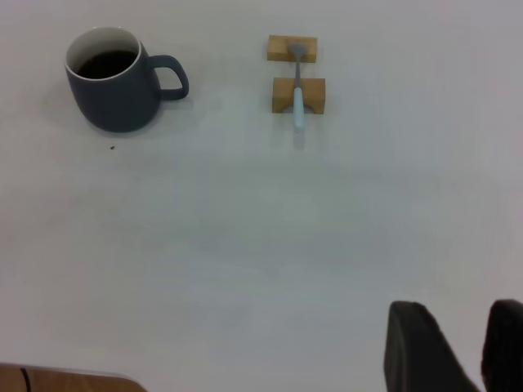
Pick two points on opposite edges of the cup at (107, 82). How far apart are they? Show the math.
Real size ~ 9.5 cm
Edges: (77, 104), (148, 55)
Size in pixels = sqrt((148 - 77)**2 + (104 - 55)**2) = 86 px
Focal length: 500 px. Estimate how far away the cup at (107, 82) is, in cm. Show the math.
Distance from the camera = focal length * real size / size in pixels = 500 * 9.5 / 86 = 55.2 cm
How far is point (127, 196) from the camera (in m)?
0.52
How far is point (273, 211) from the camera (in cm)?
51.7
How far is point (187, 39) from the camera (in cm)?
63.7
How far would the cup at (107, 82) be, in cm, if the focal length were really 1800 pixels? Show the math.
Distance from the camera = focal length * real size / size in pixels = 1800 * 9.5 / 86 = 198.8 cm
